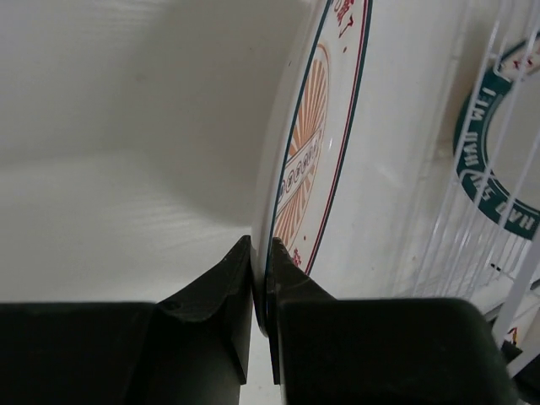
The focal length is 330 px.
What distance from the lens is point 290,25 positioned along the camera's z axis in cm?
17.9

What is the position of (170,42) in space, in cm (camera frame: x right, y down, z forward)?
(-4.8, -7.7, 15.4)

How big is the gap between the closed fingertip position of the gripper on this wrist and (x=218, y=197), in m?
0.06

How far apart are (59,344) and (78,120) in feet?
0.47

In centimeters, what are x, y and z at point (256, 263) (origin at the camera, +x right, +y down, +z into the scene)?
(-0.5, 2.0, 11.6)

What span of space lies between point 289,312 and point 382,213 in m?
0.29

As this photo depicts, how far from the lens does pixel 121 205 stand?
173mm

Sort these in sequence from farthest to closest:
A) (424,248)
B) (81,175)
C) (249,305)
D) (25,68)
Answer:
(424,248), (81,175), (25,68), (249,305)

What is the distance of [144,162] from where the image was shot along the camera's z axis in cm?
17.1

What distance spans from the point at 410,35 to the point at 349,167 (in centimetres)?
10.4

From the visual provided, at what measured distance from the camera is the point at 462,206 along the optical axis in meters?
0.39

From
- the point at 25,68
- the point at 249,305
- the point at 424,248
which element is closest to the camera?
the point at 249,305

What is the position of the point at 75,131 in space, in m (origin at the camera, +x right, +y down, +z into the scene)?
(-0.090, -0.035, 0.149)

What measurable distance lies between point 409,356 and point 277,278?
0.07 m

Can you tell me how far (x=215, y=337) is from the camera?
5.2 cm

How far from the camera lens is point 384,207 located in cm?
30.8

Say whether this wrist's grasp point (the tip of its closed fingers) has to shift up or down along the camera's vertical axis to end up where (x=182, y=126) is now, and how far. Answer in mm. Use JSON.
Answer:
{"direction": "up", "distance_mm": 59}

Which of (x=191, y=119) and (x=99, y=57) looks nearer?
(x=99, y=57)

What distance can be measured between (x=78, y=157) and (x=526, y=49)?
0.33 m

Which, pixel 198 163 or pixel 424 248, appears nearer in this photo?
pixel 198 163

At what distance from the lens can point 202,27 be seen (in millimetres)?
158

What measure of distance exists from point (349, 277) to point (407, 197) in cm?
9.6

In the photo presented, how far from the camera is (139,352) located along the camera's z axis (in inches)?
1.27

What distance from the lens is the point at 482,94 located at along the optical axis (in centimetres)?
27.9

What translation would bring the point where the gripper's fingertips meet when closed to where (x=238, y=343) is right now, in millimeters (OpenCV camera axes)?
(-3, 18, -67)

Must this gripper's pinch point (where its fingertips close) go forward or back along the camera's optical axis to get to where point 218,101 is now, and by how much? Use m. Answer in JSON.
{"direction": "forward", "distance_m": 0.028}

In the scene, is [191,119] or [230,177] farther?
[230,177]
